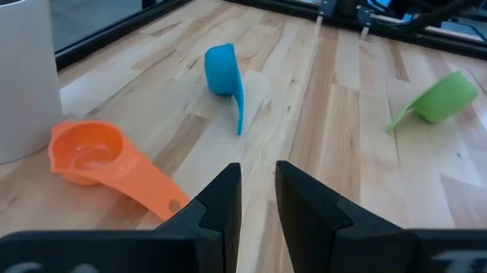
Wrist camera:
If the aim is to nudge the light blue cup at (220, 59) so it ends up further from the orange cup at (95, 157), should the gripper contact the light blue cup at (220, 59) on its left or right side from the camera's perspective?
A) left B) right
-> A
If this image were projected onto a thin screen and watched from behind the screen, would the light blue cup at (220, 59) appear to the left or right of the orange cup at (95, 157)?
A) right B) left
-> B
